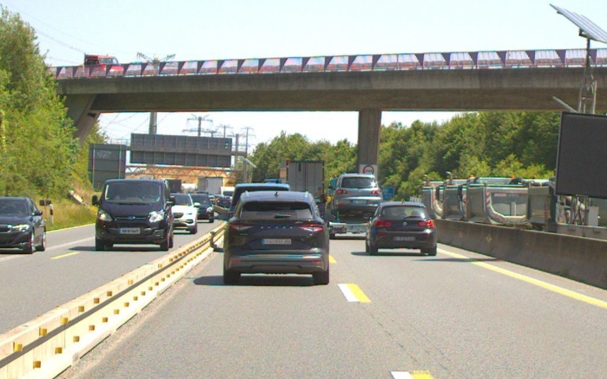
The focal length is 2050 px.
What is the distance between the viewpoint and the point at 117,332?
66.7 ft

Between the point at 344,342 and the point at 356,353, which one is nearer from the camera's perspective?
the point at 356,353

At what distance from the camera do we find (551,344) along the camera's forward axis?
70.3 ft

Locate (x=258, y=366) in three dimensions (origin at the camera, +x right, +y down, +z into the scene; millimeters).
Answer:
(-399, 1545, 17960)

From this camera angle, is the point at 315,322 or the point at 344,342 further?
the point at 315,322

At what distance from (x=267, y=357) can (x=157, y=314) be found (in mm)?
6515

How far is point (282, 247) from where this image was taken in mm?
33996

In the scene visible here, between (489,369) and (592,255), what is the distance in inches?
925

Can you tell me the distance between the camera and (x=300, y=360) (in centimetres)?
1879

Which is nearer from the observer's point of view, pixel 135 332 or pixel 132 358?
pixel 132 358

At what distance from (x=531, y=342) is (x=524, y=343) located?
153mm

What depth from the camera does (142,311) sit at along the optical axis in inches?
932

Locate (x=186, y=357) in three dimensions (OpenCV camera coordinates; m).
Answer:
(-1.08, 1.55, 18.90)

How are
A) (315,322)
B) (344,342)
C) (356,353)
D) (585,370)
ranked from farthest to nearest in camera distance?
1. (315,322)
2. (344,342)
3. (356,353)
4. (585,370)

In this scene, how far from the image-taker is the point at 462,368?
18.2m

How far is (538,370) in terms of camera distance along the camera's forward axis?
18.1 m

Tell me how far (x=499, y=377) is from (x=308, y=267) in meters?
16.9

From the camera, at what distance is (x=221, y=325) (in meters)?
23.6

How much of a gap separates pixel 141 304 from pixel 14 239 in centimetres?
2796

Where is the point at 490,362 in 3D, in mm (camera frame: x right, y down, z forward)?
(1736, 1594, 18909)

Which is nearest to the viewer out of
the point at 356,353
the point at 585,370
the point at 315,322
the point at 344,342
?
the point at 585,370

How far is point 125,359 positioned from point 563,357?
13.8ft

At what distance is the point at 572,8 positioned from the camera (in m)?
50.0
